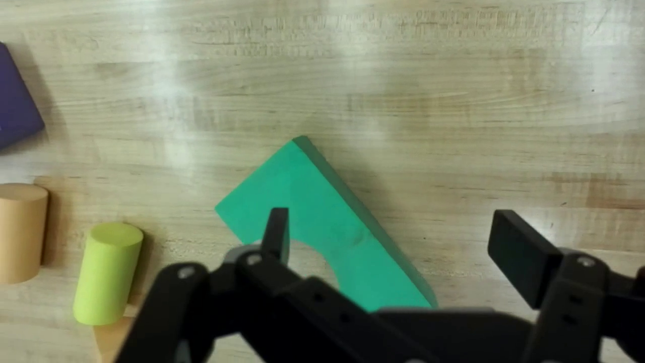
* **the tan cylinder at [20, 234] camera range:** 30 cm
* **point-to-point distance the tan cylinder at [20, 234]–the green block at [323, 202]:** 26 cm
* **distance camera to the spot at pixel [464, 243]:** 27 cm
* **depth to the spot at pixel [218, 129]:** 29 cm
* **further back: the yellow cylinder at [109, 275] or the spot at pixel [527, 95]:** the yellow cylinder at [109, 275]
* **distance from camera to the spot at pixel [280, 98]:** 27 cm
